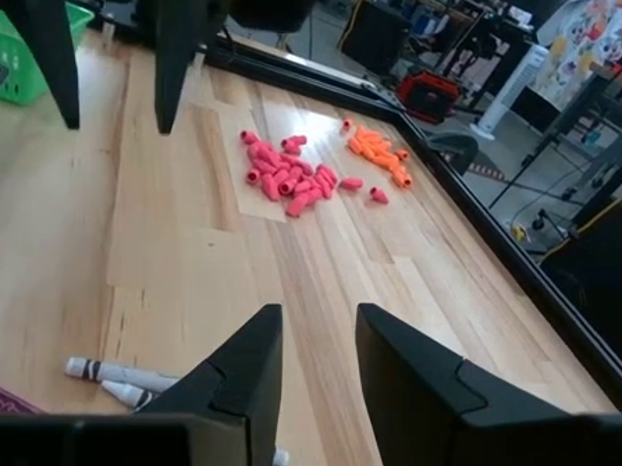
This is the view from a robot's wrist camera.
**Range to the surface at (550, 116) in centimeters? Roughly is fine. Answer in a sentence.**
The camera is 414 cm from the surface at (550, 116).

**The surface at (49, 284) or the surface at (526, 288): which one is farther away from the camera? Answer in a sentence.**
It's the surface at (526, 288).

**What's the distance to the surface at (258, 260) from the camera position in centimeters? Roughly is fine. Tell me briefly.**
Roughly 32 cm from the viewpoint.

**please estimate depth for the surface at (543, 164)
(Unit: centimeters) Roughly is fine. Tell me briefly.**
Around 394 cm.

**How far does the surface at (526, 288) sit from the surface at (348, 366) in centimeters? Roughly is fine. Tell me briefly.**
roughly 26 cm

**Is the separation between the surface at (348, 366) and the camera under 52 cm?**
yes

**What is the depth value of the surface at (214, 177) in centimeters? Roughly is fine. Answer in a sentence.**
I'd say 38 cm.

